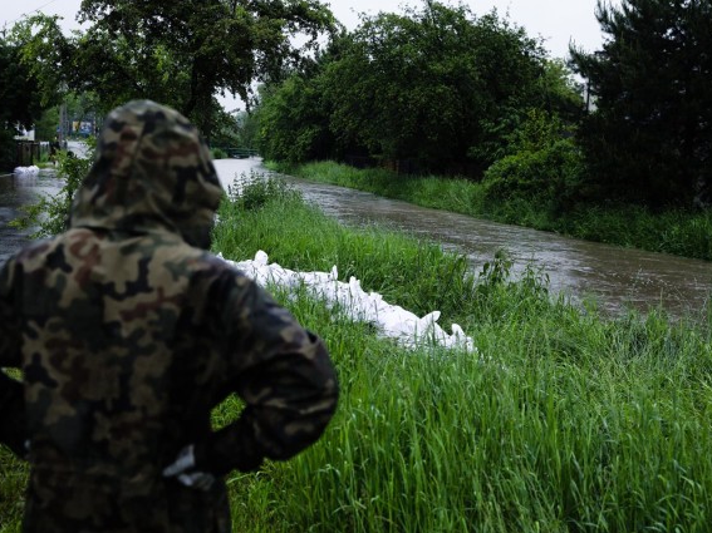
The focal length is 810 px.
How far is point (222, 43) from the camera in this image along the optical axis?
11.9m

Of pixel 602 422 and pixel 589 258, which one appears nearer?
pixel 602 422

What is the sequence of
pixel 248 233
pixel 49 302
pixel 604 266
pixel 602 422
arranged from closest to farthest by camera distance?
pixel 49 302 → pixel 602 422 → pixel 248 233 → pixel 604 266

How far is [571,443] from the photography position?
301cm

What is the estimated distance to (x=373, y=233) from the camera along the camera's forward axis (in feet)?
28.9

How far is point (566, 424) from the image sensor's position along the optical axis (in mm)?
3133

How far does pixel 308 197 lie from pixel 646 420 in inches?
815

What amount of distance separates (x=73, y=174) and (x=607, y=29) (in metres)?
10.8

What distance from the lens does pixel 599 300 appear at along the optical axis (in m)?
8.13

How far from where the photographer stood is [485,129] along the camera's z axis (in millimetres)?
23850

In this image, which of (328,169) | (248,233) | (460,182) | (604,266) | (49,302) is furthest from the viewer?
(328,169)

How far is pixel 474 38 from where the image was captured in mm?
24820

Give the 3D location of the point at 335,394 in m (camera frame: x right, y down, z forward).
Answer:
(-0.04, 0.23, 1.45)

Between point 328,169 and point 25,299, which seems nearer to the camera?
point 25,299

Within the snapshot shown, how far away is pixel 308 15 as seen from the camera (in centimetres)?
1367

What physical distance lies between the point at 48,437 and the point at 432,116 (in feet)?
77.8

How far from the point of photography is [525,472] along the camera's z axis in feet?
9.10

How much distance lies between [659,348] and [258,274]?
3.00m

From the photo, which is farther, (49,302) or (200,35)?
(200,35)

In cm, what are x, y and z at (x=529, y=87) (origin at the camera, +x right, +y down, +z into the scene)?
(541, -560, 2522)

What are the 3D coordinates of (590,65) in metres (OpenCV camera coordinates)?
(4.48, -3.83, 15.43)

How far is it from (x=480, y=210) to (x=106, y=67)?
1051cm

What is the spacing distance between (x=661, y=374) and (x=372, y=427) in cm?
166
